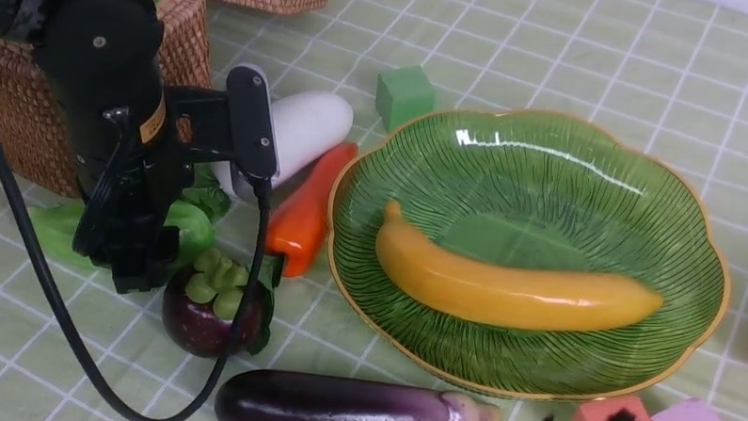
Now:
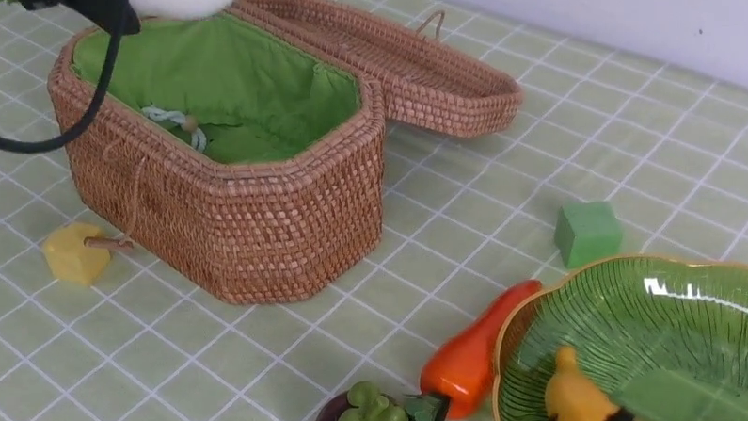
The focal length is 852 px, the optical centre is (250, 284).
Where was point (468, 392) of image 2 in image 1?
[301, 246]
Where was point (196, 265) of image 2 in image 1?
[28, 159]
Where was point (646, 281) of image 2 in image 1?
[458, 133]
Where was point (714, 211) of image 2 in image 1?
[516, 69]
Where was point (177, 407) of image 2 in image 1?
[25, 301]
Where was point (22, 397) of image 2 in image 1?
out of view
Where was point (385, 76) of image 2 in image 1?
out of view
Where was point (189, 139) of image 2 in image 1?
hidden
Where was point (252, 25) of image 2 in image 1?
out of view
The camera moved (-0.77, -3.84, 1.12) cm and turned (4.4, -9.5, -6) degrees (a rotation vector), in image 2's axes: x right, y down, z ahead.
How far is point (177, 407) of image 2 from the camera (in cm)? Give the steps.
Same point in image 1: (25, 301)
Lens distortion: small
With the camera's turn undone = (25, 301) rotated by (-4.4, 9.5, 6) degrees = (166, 349)
Shift in y = 349 - 407 = -58 px
Pixels from centre = 349 - 284 = 65 px
Depth = (focal length * move down - pixels from centre * move ahead) / shift = (852 * (-3.84) - 65 * 1.12) / (-58) = (-3271.68 - 72.8) / (-58) = -3344.48 / (-58) = 57.7 cm
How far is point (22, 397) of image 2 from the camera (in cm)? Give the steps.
Same point in image 1: out of view, so can't triangulate
Estimated depth ~ 60.3 cm
